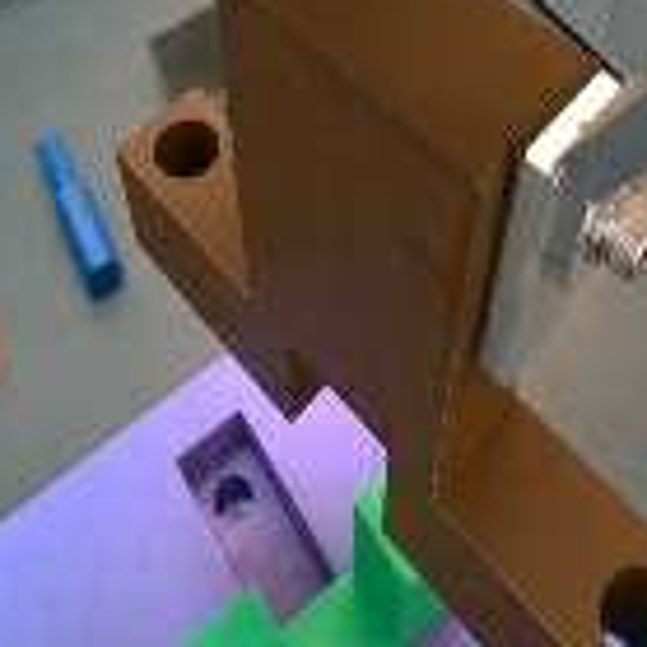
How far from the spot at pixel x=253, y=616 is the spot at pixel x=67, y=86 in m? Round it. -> I get 0.38 metres.
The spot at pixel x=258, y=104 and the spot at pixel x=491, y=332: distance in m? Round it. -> ~0.06 metres
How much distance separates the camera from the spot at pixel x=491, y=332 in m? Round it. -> 0.14 metres, roughly.
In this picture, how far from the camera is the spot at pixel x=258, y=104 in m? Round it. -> The depth is 0.15 metres.
